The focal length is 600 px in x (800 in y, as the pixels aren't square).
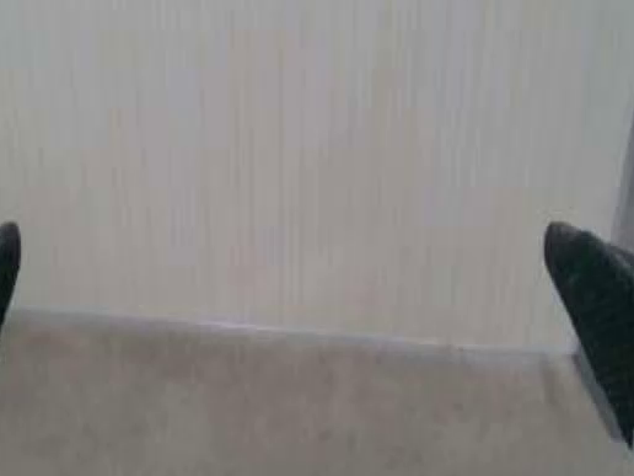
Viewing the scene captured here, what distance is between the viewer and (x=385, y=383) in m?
0.889

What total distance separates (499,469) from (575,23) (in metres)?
0.408

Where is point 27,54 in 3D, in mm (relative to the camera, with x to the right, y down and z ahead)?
(-410, -196, 796)

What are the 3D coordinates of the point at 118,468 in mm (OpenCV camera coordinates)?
(-252, 219, 729)

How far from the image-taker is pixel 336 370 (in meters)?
0.901

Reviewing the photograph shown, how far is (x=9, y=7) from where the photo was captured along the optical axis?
0.770 m

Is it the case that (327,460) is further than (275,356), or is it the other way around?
(275,356)

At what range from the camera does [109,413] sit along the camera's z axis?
2.628ft

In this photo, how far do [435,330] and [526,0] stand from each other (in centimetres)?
37.2

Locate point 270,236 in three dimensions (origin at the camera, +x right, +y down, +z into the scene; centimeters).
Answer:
(-7.1, -0.2, 88.3)

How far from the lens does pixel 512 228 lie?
0.849 meters

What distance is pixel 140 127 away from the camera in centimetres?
82.8

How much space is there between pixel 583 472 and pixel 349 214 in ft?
1.229

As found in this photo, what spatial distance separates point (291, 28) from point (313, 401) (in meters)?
0.381

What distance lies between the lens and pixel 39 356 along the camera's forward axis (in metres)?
0.884

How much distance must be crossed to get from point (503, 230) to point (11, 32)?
710 millimetres

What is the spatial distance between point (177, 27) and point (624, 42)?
53.7cm

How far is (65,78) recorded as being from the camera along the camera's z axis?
0.805 metres

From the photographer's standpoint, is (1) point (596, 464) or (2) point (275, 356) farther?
(2) point (275, 356)

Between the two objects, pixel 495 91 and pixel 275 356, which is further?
pixel 275 356

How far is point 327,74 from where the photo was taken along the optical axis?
2.560 feet
